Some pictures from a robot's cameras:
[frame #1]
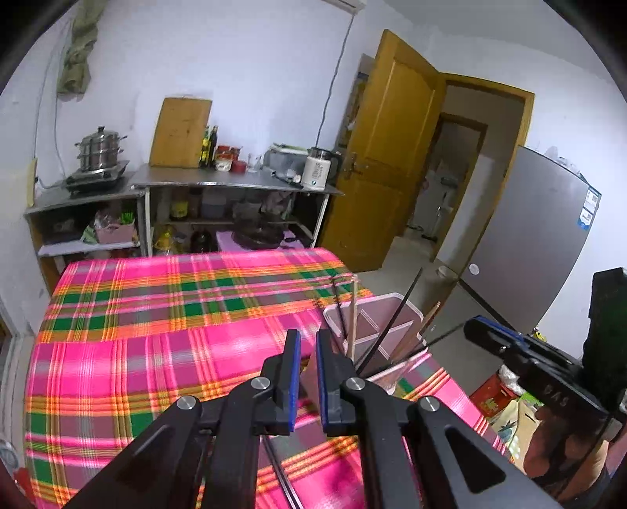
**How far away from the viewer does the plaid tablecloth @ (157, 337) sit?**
0.326 m

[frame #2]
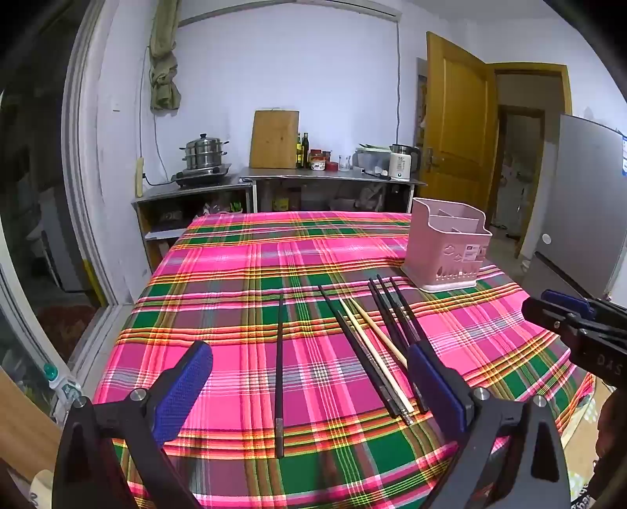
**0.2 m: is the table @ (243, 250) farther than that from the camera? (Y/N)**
Y

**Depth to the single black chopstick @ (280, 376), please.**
0.240 m

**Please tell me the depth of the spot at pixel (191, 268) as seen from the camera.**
0.412 m

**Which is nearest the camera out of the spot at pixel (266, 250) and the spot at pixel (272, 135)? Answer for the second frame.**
the spot at pixel (266, 250)

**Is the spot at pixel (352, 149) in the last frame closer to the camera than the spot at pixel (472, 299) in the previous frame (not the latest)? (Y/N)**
N

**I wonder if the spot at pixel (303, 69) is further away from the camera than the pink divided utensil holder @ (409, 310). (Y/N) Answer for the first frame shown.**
Y

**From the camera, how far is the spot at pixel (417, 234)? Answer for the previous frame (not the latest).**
3.590 m

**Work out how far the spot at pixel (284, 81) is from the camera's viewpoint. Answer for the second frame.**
1.311 m

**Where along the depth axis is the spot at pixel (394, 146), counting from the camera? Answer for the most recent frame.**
1.316 m

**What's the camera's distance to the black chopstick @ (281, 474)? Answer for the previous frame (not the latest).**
0.215 m

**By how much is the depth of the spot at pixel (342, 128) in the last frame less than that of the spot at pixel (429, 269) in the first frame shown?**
1.168 m

